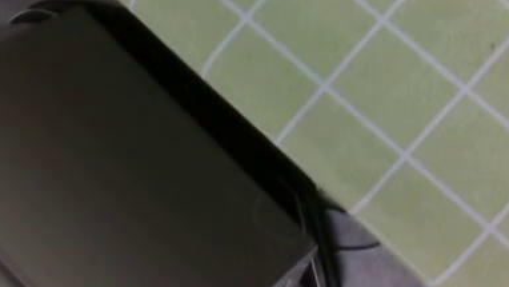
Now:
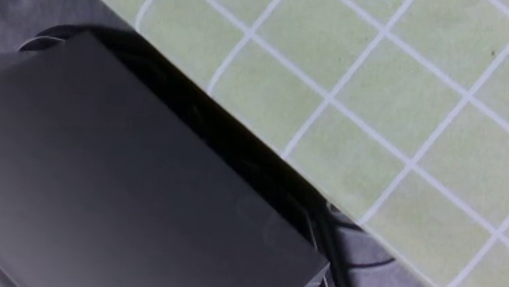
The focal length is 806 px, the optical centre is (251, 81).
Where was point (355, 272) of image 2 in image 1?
[342, 255]
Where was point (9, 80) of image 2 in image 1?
[0, 54]
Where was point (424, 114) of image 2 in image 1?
[420, 106]
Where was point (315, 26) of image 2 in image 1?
[312, 13]
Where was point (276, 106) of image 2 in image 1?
[270, 93]
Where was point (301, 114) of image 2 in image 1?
[296, 102]
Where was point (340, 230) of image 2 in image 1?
[329, 212]
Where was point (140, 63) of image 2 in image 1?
[133, 39]
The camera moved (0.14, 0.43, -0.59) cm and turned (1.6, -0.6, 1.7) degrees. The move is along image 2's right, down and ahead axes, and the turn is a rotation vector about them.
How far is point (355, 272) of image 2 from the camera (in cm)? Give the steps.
Same point in image 1: (342, 255)
Lens distortion: small
With the camera's turn undone = (342, 255) rotated by (-1.6, 0.6, -1.7) degrees = (357, 276)
Parallax in y = 276 − 272 = 4 px, too small to triangulate
Depth by eye ≈ 113.7 cm
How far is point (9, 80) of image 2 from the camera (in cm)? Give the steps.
Same point in image 1: (0, 54)
Lens distortion: small
With the camera's turn undone = (0, 54) rotated by (-1.6, 0.6, -1.7) degrees = (9, 84)
Parallax in y = 84 − 80 = 4 px, too small to triangulate
Depth by eye ≈ 83.3 cm
